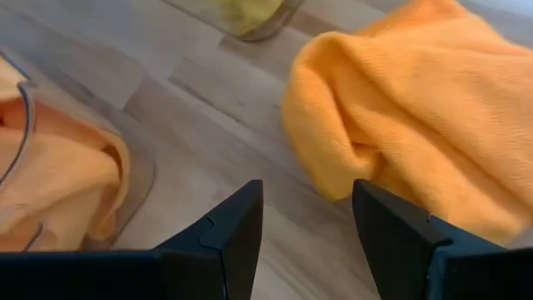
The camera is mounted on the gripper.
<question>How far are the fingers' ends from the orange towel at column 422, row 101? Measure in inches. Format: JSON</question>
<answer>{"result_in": 3.7}</answer>
